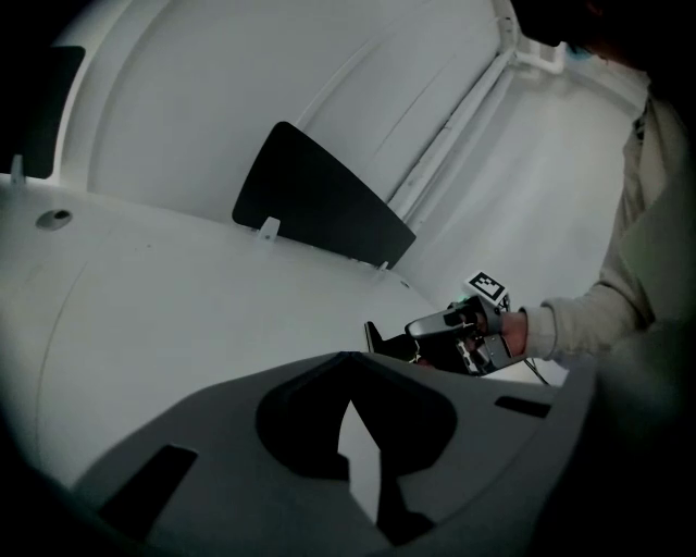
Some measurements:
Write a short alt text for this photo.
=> A wrist camera's view of a white surface with dark panels standing on it and a person's hand in a gripper device.
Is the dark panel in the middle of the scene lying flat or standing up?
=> Standing up
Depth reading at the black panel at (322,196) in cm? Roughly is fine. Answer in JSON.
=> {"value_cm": 39}
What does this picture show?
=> Seen past a gripper's jaws, a person in a light long-sleeved top holds a mechanical gripper with a square black-and-white marker, beside a white surface where dark panels stand in small clips.
